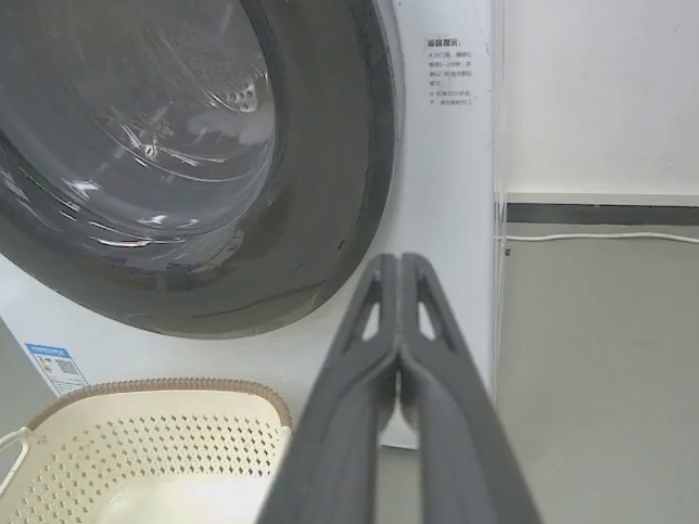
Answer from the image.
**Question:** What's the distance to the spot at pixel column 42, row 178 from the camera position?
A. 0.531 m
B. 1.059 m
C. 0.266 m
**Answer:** A. 0.531 m

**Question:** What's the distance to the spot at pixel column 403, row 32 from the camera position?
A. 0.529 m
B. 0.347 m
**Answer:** B. 0.347 m

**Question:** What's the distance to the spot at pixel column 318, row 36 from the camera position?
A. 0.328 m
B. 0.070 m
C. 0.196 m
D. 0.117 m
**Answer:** A. 0.328 m

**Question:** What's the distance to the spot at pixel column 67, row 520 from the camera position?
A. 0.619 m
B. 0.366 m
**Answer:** A. 0.619 m

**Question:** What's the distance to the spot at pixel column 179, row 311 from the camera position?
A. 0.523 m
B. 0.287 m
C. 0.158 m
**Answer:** A. 0.523 m

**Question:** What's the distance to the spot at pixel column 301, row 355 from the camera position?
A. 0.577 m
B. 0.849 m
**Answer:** A. 0.577 m

